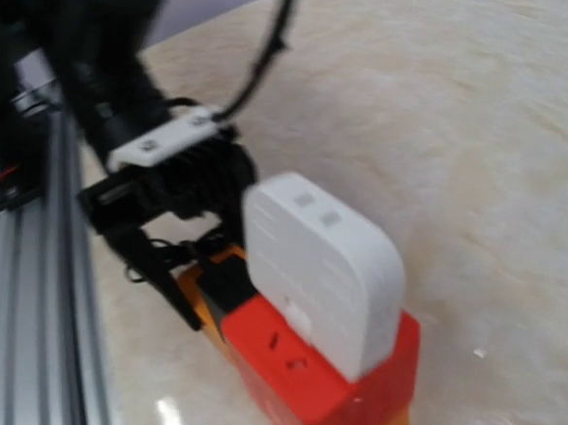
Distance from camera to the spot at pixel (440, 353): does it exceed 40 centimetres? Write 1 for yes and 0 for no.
0

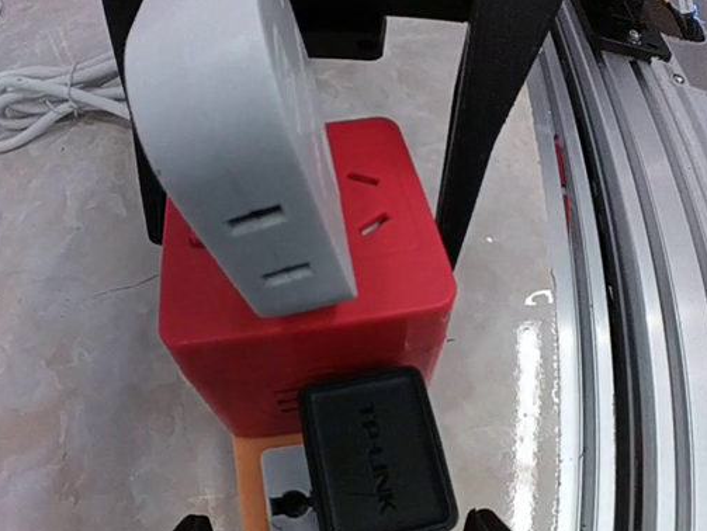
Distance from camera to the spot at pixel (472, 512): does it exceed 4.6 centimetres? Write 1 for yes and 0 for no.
1

